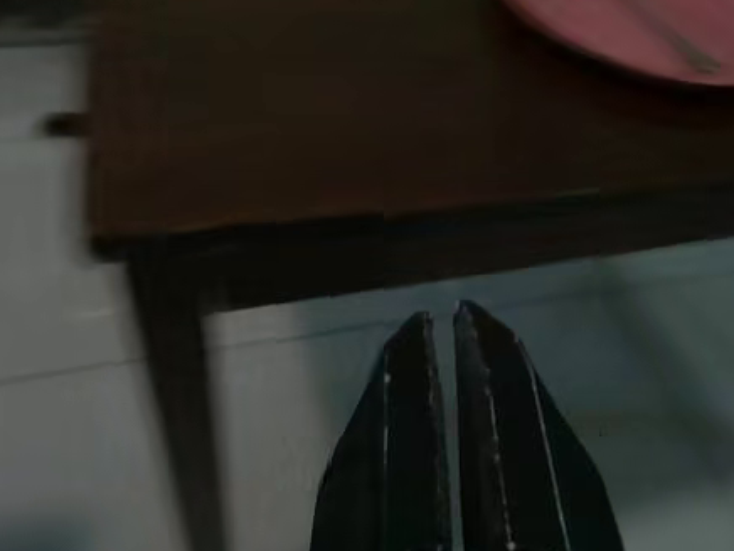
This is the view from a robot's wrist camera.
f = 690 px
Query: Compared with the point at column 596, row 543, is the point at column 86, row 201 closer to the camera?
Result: No
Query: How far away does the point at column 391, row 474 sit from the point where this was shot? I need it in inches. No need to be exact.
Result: 3 inches
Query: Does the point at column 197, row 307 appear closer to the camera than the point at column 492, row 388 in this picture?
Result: No
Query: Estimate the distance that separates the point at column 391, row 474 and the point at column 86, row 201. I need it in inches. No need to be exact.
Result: 11 inches
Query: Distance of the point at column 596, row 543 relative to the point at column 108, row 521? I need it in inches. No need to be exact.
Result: 35 inches
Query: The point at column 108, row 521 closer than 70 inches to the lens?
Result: Yes
